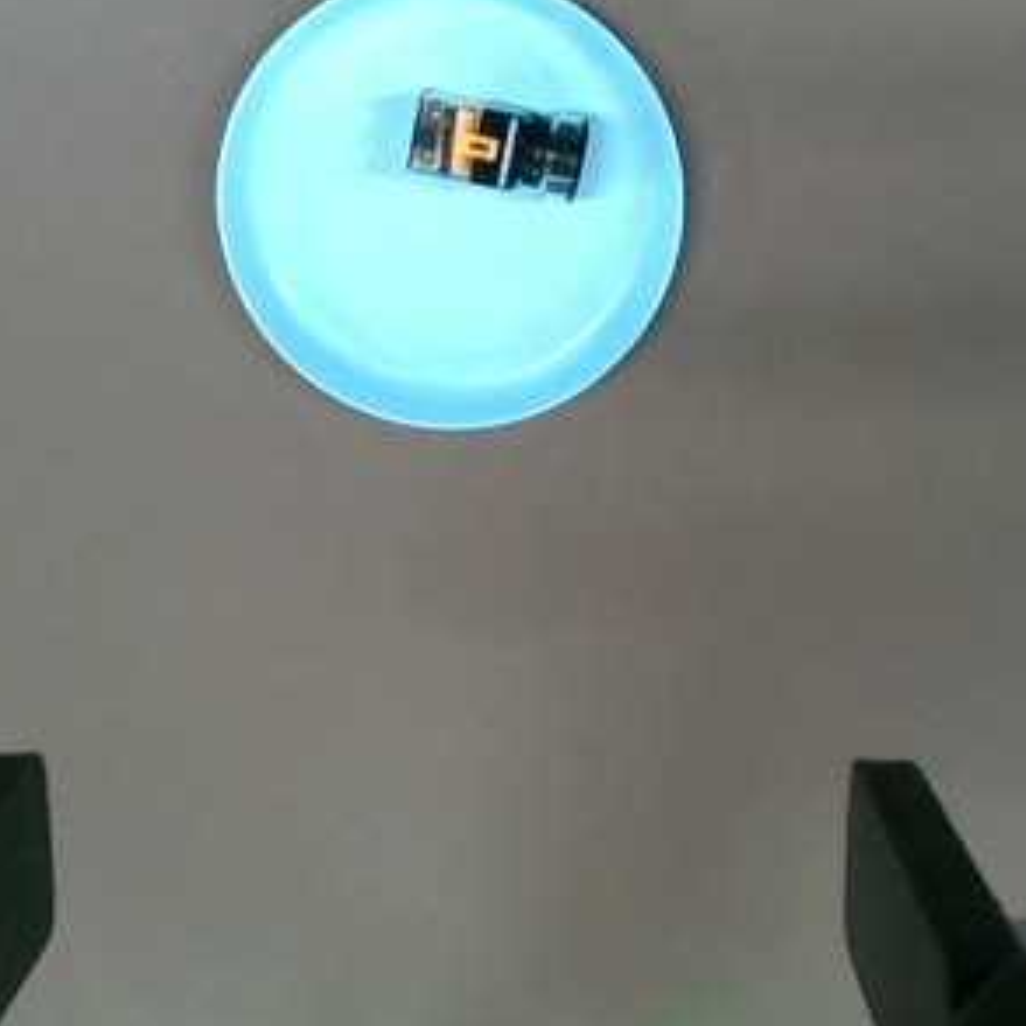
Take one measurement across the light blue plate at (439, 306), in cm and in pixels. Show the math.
Actual span ≈ 18.4 cm
Edges: (218, 199), (681, 199)
Span in the image = 681 - 218 = 463 px
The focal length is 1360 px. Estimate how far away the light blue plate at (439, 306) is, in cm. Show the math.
Depth = focal length · actual span / span in the image = 1360 · 18.4 / 463 = 54.0 cm
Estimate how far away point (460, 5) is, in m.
0.528
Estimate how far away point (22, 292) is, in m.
0.568
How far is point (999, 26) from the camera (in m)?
0.533
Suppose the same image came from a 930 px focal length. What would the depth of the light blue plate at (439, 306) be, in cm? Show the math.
Depth = focal length · actual span / span in the image = 930 · 18.4 / 463 = 37.0 cm
